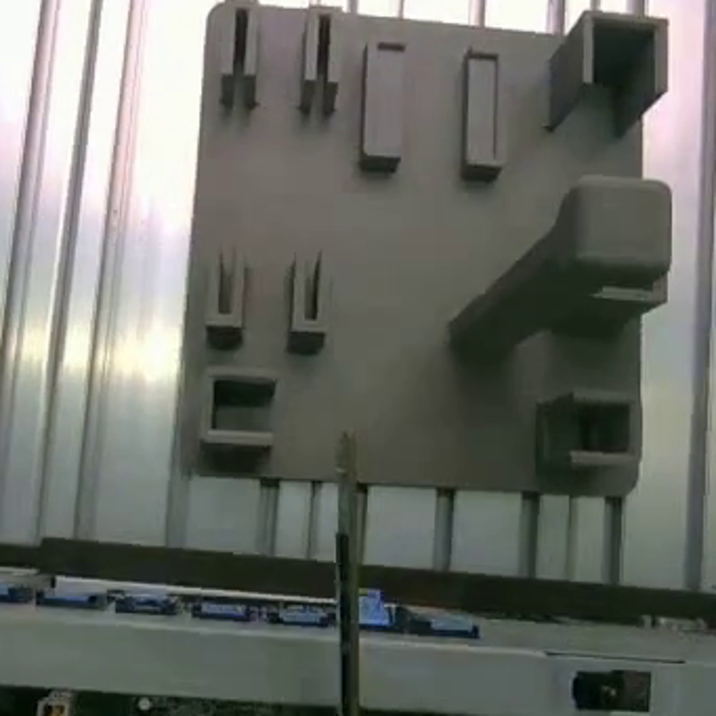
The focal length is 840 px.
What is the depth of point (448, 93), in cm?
38.3
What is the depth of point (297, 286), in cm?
35.1
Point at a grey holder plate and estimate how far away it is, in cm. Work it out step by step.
Pixel: (381, 162)
Opposite edges: (415, 483), (440, 24)
Size in pixels = sqrt((440 - 415)^2 + (483 - 24)^2) = 460 px
Physical size: about 21.5 cm
Depth = focal length * physical size / size in pixels = 840 * 21.5 / 460 = 39.3 cm
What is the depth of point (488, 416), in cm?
37.5
